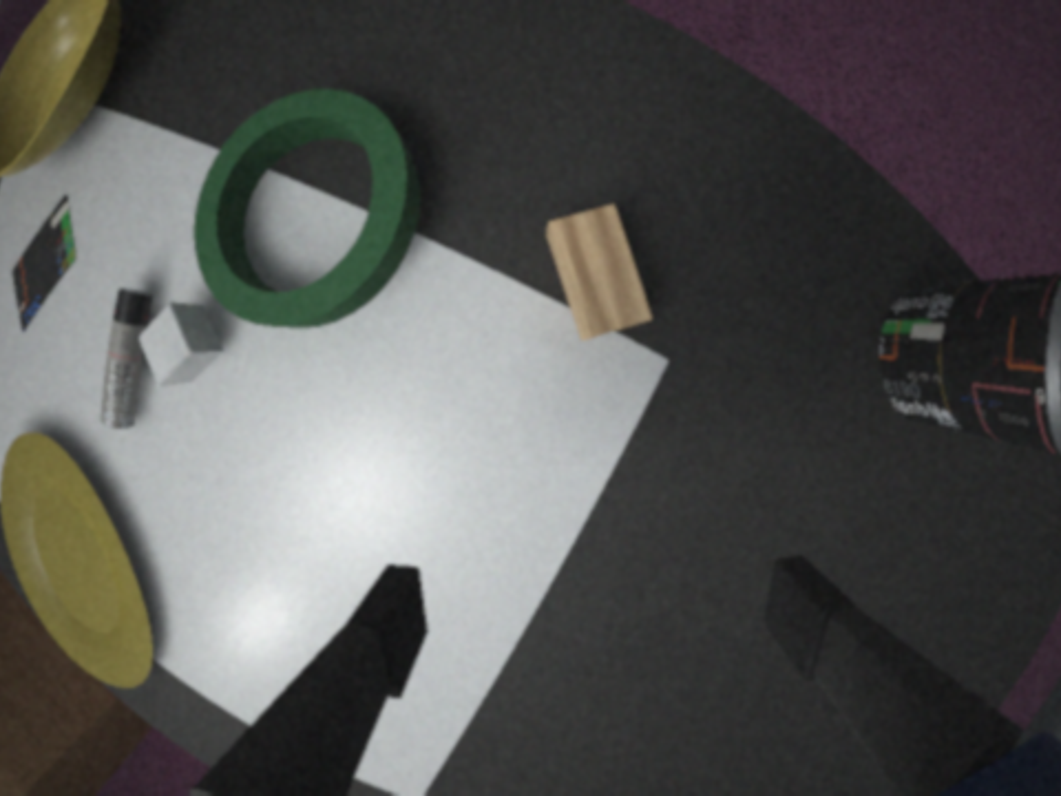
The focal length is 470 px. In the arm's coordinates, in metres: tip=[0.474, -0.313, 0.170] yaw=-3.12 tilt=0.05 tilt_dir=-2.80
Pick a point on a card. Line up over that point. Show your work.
Card: pixel (56, 268)
Spot straight below the gripper: (565, 475)
Gap right in the picture: about -0.322 m
Gap up in the picture: about 0.117 m
Picture right, in the arm's axes = (cos(yaw), sin(yaw)) = (cos(-3.12), sin(-3.12)) = (-1.000, -0.022)
Picture up, in the arm's axes = (-sin(yaw), cos(yaw)) = (0.022, -1.000)
Move = gap right * picture right + gap up * picture up = -0.322 * (-1.000, -0.022) + 0.117 * (0.022, -1.000) = (0.325, -0.110) m
Target = tip + move = (0.474, -0.313) + (0.325, -0.110) = (0.799, -0.423) m
Distance to move = sqrt(0.325^2 + (-0.110)^2) = 0.343 m
Lined up before the move (within 0.02 m)? 0.343 >= 0.02, so no
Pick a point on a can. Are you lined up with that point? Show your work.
Can: pixel (1002, 359)
Spot straight below the gripper: (565, 475)
Gap right in the picture: about 0.159 m
Gap up in the picture: about 0.056 m
Picture right, in the arm's axes = (cos(yaw), sin(yaw)) = (cos(-3.12), sin(-3.12)) = (-1.000, -0.022)
Picture up, in the arm's axes = (-sin(yaw), cos(yaw)) = (0.022, -1.000)
Move = gap right * picture right + gap up * picture up = 0.159 * (-1.000, -0.022) + 0.056 * (0.022, -1.000) = (-0.158, -0.059) m
Target = tip + move = (0.474, -0.313) + (-0.158, -0.059) = (0.316, -0.372) m
Distance to move = sqrt((-0.158)^2 + (-0.059)^2) = 0.169 m
Lined up (within 0.02 m)? 0.169 >= 0.02, so no
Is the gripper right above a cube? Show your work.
Cube: pixel (180, 343)
Spot straight below the gripper: (565, 475)
Gap right in the picture: about -0.169 m
Gap up in the picture: about 0.061 m
Picture right, in the arm's axes = (cos(yaw), sin(yaw)) = (cos(-3.12), sin(-3.12)) = (-1.000, -0.022)
Picture up, in the arm's axes = (-sin(yaw), cos(yaw)) = (0.022, -1.000)
Move = gap right * picture right + gap up * picture up = -0.169 * (-1.000, -0.022) + 0.061 * (0.022, -1.000) = (0.170, -0.057) m
Target = tip + move = (0.474, -0.313) + (0.170, -0.057) = (0.644, -0.370) m
Distance to move = sqrt(0.170^2 + (-0.057)^2) = 0.179 m
Lined up (within 0.02 m)? 0.179 >= 0.02, so no
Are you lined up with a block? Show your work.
Block: pixel (597, 273)
Spot straight below the gripper: (565, 475)
Gap right in the picture: about 0.010 m
Gap up in the picture: about 0.082 m
Picture right, in the arm's axes = (cos(yaw), sin(yaw)) = (cos(-3.12), sin(-3.12)) = (-1.000, -0.022)
Picture up, in the arm's axes = (-sin(yaw), cos(yaw)) = (0.022, -1.000)
Move = gap right * picture right + gap up * picture up = 0.010 * (-1.000, -0.022) + 0.082 * (0.022, -1.000) = (-0.008, -0.082) m
Target = tip + move = (0.474, -0.313) + (-0.008, -0.082) = (0.466, -0.395) m
Distance to move = sqrt((-0.008)^2 + (-0.082)^2) = 0.082 m
Lined up (within 0.02 m)? 0.082 >= 0.02, so no
